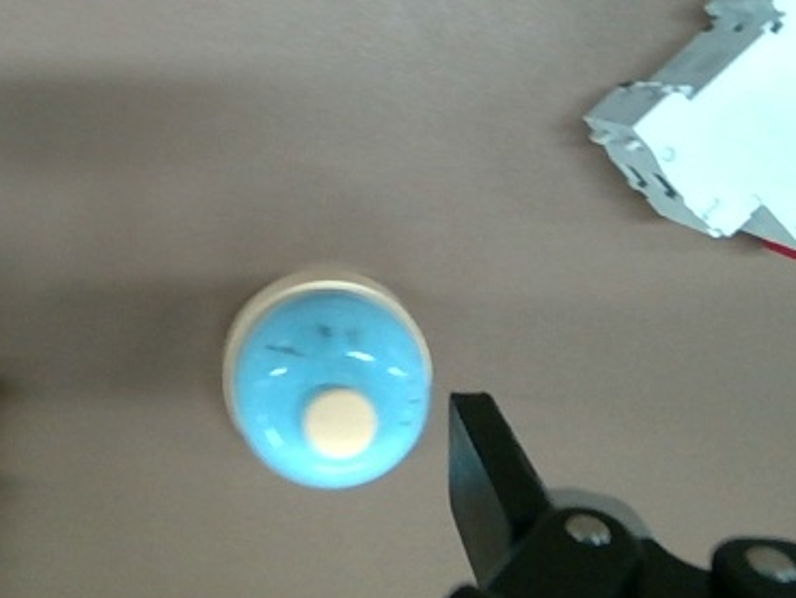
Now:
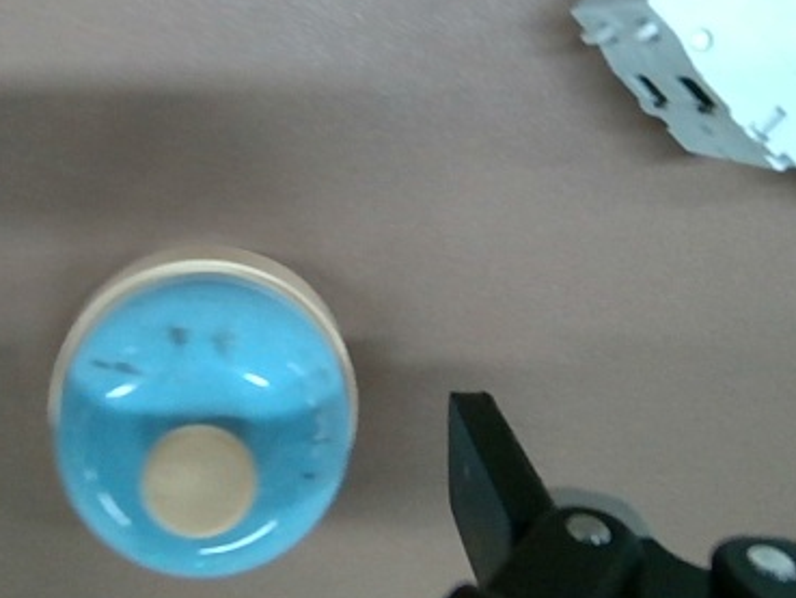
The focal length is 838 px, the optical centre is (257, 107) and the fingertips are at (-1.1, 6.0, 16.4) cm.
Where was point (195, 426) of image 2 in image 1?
[337, 388]
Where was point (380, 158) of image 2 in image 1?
[449, 213]
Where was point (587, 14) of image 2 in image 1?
[595, 122]
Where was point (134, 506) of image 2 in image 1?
[296, 438]
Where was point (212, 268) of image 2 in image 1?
[340, 287]
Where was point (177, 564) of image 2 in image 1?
[320, 477]
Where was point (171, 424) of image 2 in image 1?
[321, 386]
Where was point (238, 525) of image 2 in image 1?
[364, 452]
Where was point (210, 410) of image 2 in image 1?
[347, 379]
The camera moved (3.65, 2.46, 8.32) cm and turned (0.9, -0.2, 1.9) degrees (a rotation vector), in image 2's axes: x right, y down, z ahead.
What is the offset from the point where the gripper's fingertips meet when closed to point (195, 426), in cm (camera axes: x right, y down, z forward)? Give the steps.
Same point in image 1: (337, 388)
Lens distortion: small
Corrected for the turn = (337, 388) rotated by (-0.9, 0.2, -1.9) degrees = (350, 400)
Parallax in x = 350 - 195 = 155 px
Pixels from centre = 350 - 257 = 93 px
Depth = (focal length * move right - pixels from centre * move ahead) / parallax = (838 * 3.65 - 93 * 8.32) / 155 = (3058.7 - 773.76) / 155 = 2284.94 / 155 = 14.7 cm
Right of the camera = (x - centre x) * depth / focal length = (195 - 257) * 14.7 / 838 = -1.1 cm
Down from the camera = (y - centre y) * depth / focal length = (426 - 107) * 14.7 / 838 = 5.6 cm
Offset = (right, down, depth) - fingertips = (-1.1, 5.6, 14.7) - (-1.1, 6.0, 16.4) = (0.0, -0.4, -1.7) cm
Between the fingers? yes
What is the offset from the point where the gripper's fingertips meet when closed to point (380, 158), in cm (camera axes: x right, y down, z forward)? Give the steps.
Same point in image 1: (449, 213)
Lens distortion: small
Corrected for the turn = (449, 213) rotated by (-0.9, 0.2, -1.9) degrees = (456, 220)
Parallax in x = 456 - 380 = 76 px
Pixels from centre = 456 - 257 = 199 px
Depth = (focal length * move right - pixels from centre * move ahead) / parallax = (838 * 3.65 - 199 * 8.32) / 76 = (3058.7 - 1655.68) / 76 = 1403.02 / 76 = 18.5 cm
Right of the camera = (x - centre x) * depth / focal length = (380 - 257) * 18.5 / 838 = 2.7 cm
Down from the camera = (y - centre y) * depth / focal length = (158 - 107) * 18.5 / 838 = 1.1 cm
Offset = (right, down, depth) - fingertips = (2.7, 1.1, 18.5) - (-1.1, 6.0, 16.4) = (3.8, -4.9, 2.1) cm
Between the fingers? no
